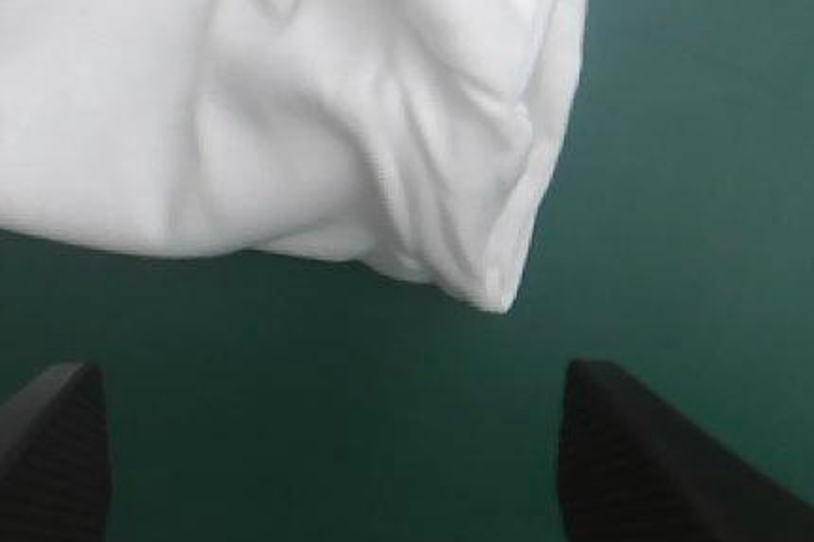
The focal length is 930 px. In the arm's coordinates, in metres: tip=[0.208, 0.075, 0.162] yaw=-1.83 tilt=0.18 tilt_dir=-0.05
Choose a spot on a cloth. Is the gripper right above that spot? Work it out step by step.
Cloth: at (169, 14)
Where the gripper would land: (336, 259)
Error right in the picture: about -0.036 m
Error up in the picture: about 0.053 m
Picture right, in the arm's axes = (cos(yaw), sin(yaw)) = (cos(-1.83), sin(-1.83)) = (-0.256, -0.967)
Picture up, in the arm's axes = (-sin(yaw), cos(yaw)) = (0.967, -0.256)
Move = error right * picture right + error up * picture up = -0.036 * (-0.256, -0.967) + 0.053 * (0.967, -0.256) = (0.060, 0.021) m
Goal = tip + move = (0.208, 0.075) + (0.060, 0.021) = (0.268, 0.096) m
Distance to move = sqrt(0.060^2 + 0.021^2) = 0.064 m
Lined up (within 0.02 m)? 0.064 >= 0.02, so no
